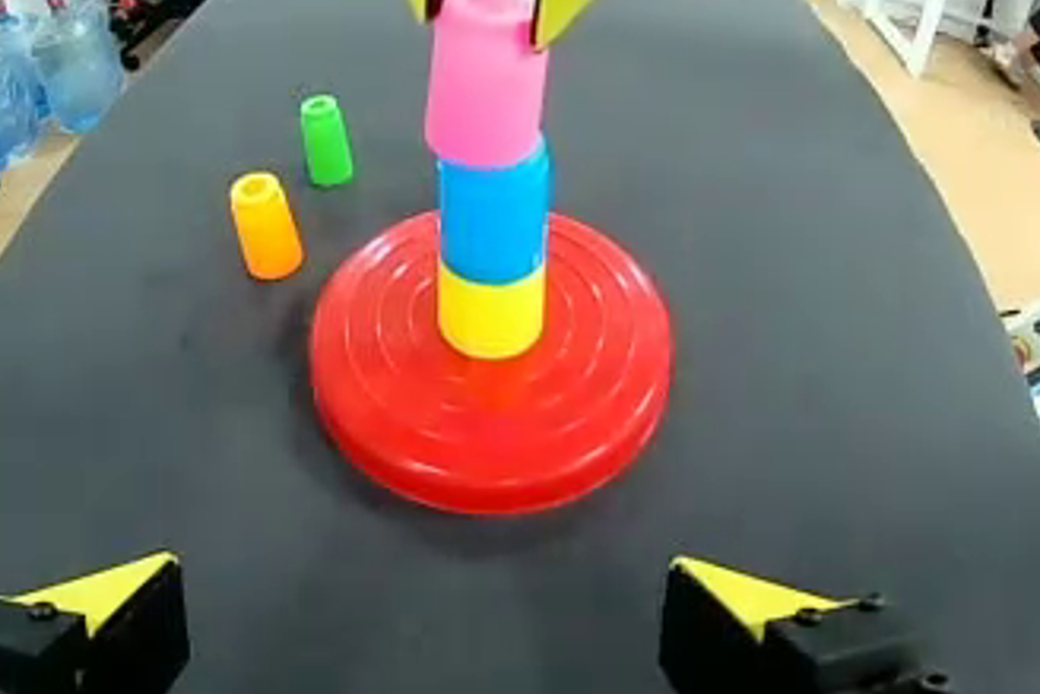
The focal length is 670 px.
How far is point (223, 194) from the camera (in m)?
0.424
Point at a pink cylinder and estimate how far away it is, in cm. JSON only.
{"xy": [486, 96], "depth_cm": 20.3}
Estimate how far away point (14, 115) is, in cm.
171.5
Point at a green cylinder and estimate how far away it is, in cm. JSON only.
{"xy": [331, 166], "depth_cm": 40.8}
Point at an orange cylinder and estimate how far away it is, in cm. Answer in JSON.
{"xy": [258, 207], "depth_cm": 33.6}
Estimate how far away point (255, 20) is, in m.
0.623
